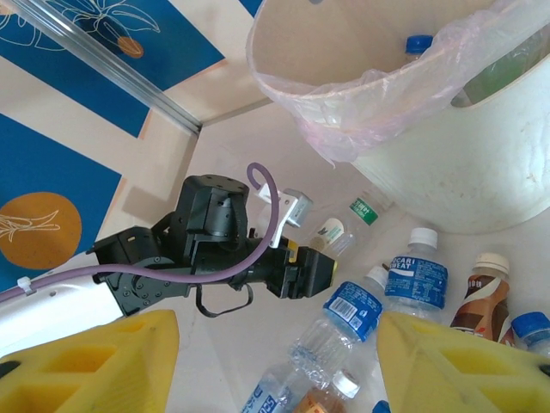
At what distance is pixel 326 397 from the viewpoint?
1.290 feet

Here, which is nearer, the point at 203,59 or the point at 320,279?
the point at 320,279

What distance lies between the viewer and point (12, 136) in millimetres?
670

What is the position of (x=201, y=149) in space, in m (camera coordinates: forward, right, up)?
(0.911, -0.194, 0.154)

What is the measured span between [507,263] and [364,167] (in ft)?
0.638

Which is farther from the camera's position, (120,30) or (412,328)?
(120,30)

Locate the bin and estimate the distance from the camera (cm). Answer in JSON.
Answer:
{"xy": [448, 173], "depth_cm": 27.8}

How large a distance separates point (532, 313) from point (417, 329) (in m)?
0.325

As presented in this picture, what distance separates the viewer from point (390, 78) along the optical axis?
0.618ft

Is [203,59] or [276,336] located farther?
[203,59]

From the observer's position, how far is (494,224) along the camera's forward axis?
1.224 ft

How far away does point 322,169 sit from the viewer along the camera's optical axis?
603mm

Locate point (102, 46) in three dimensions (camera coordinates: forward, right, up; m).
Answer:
(0.786, -0.401, 0.377)

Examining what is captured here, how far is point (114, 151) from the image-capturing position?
0.831m

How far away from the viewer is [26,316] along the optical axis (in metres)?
0.282

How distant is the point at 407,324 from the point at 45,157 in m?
0.826

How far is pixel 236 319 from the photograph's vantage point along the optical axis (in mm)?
580

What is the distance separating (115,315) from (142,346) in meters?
0.284
